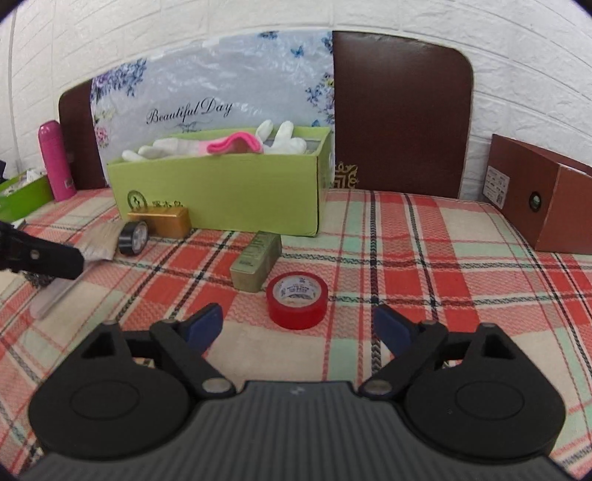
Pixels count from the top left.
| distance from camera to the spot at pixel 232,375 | 156 mm. |
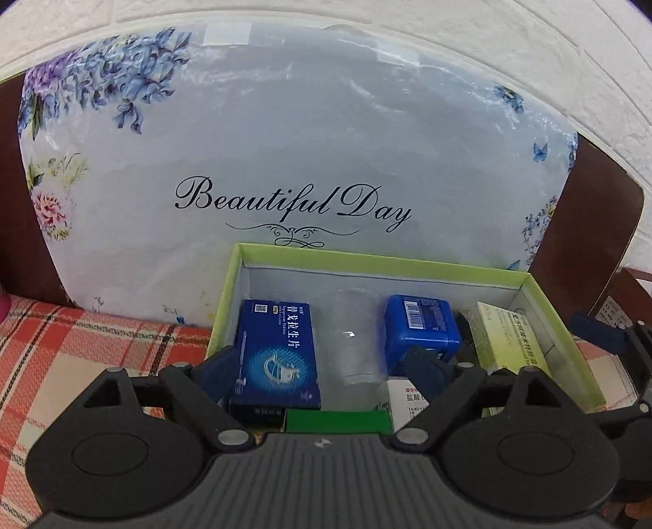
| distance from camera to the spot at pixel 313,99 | 164 mm. |
